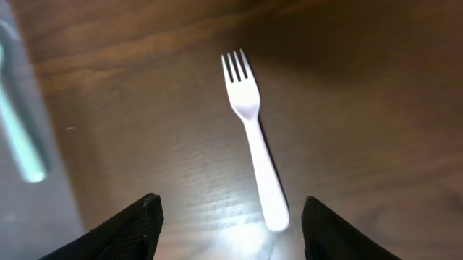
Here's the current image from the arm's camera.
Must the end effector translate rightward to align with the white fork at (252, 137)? yes
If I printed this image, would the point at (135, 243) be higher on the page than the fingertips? No.
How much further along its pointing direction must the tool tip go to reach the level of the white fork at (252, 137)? About 0.113 meters, forward only.
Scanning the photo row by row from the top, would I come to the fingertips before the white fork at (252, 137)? No.
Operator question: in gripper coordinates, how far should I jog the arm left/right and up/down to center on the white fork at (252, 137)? You'd move 0.020 meters right and 0.021 meters down.
